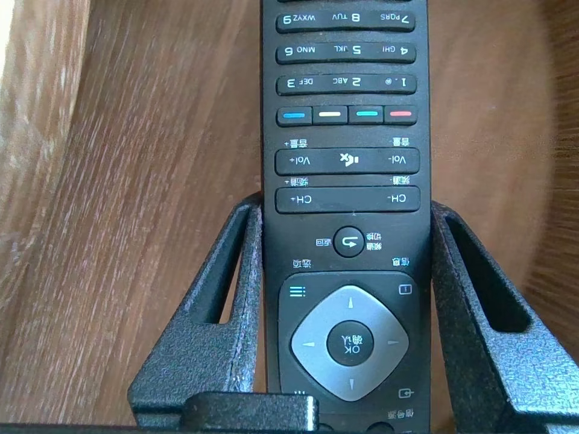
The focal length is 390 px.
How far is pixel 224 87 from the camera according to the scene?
0.565 feet

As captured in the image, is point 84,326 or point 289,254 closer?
point 289,254

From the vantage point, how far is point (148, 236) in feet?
0.579

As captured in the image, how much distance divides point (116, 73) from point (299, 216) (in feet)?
0.376

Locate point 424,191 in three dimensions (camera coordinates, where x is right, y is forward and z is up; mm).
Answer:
(39, 109, 7)

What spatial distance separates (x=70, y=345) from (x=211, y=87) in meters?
0.132

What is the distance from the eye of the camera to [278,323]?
0.110m

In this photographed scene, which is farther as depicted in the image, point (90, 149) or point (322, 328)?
point (90, 149)

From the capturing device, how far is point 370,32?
109 millimetres

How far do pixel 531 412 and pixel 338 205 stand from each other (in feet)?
0.222

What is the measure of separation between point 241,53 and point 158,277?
0.105 meters

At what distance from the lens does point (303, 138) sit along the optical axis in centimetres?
11.6

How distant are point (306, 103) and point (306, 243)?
0.041m

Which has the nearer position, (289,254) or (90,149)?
(289,254)

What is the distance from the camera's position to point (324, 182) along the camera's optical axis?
0.377ft

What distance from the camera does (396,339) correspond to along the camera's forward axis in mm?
107

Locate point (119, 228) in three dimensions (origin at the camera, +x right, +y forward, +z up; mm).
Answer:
(-75, 177, -5)

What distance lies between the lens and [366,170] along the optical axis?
111 mm

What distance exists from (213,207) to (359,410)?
105 millimetres

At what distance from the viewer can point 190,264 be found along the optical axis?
178 mm

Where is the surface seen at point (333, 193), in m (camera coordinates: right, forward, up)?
(0.013, 0.113, 0.007)
